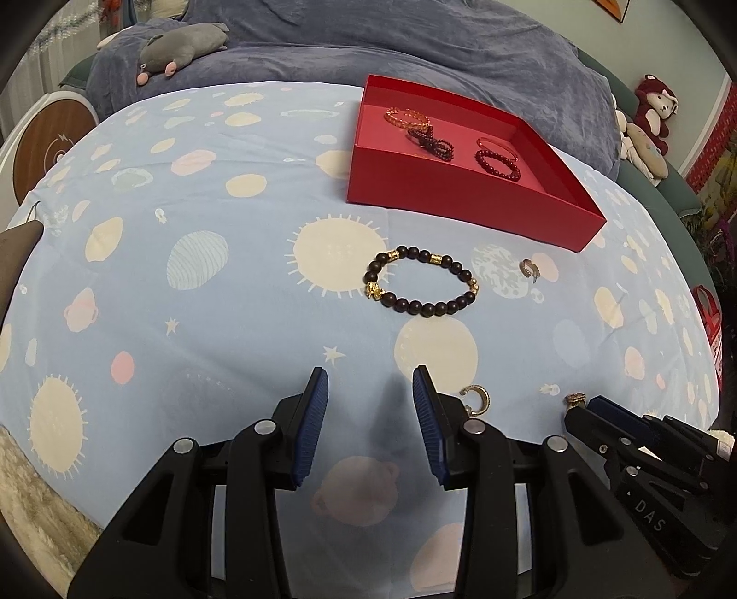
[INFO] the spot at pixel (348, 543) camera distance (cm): 9.2
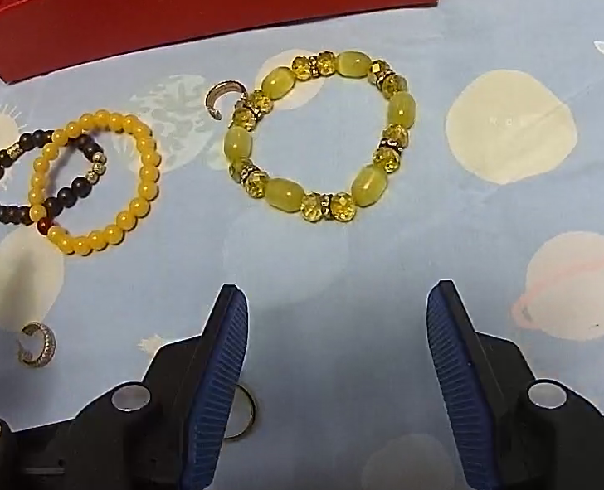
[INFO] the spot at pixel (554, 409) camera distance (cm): 7.3
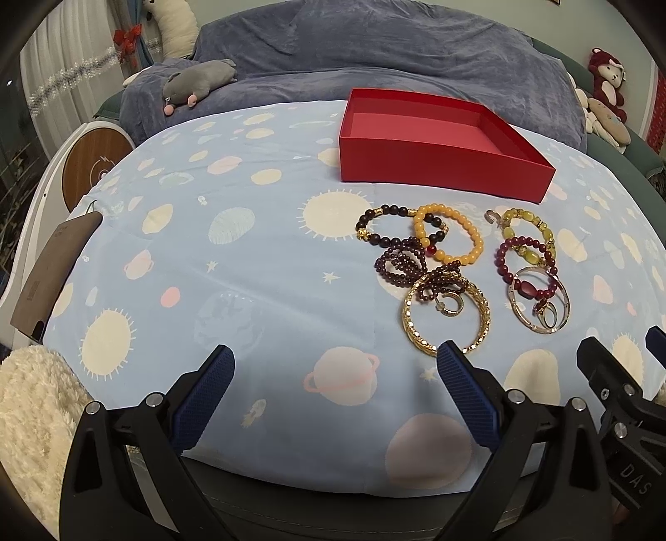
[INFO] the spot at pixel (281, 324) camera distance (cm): 15.4
